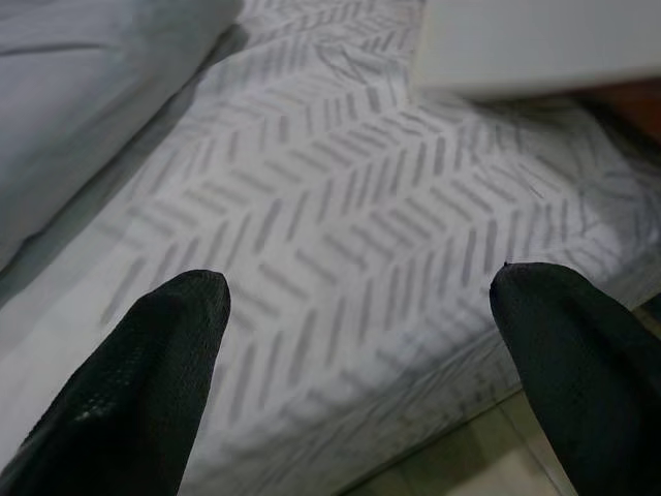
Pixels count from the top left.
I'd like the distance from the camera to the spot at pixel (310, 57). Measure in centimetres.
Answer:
35.1cm
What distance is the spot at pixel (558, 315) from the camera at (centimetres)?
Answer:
7.6cm
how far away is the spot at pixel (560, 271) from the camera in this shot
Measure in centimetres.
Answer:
8.8cm
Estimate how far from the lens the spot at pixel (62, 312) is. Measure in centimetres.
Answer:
20.6cm
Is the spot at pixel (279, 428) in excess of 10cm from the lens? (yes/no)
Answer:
yes
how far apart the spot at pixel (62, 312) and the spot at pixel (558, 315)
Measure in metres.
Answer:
0.219m
